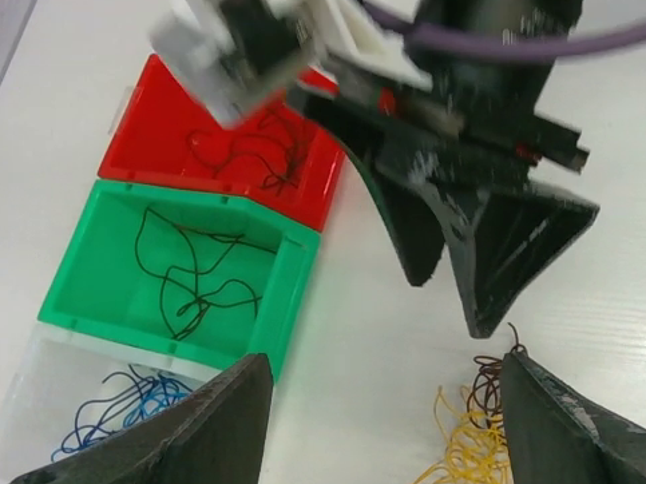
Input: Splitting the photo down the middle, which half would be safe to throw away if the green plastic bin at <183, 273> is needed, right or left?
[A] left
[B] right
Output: B
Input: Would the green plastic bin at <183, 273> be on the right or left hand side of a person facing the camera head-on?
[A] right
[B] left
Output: A
